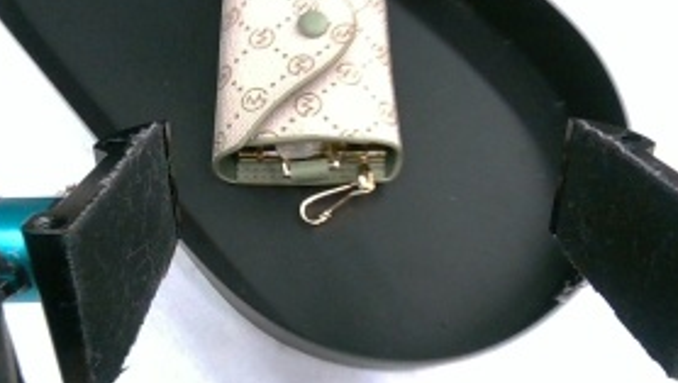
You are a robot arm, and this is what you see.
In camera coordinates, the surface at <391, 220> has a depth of 18.4 cm.
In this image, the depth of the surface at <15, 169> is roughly 17.9 cm.
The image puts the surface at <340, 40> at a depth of 17.0 cm.
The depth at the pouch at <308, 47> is 17.0 cm.
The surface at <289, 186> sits 18.5 cm from the camera.
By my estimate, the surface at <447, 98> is 20.7 cm from the camera.
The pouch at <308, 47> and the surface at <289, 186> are 4.8 cm apart.
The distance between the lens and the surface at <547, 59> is 20.4 cm.
